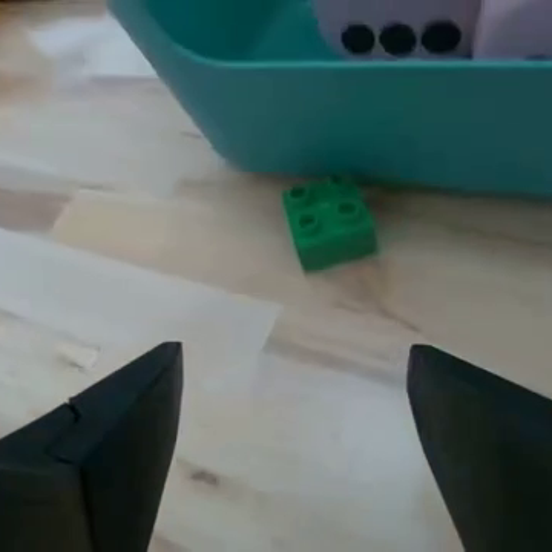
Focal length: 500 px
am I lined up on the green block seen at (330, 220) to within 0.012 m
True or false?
False.
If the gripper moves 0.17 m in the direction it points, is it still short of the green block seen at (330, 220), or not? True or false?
False.
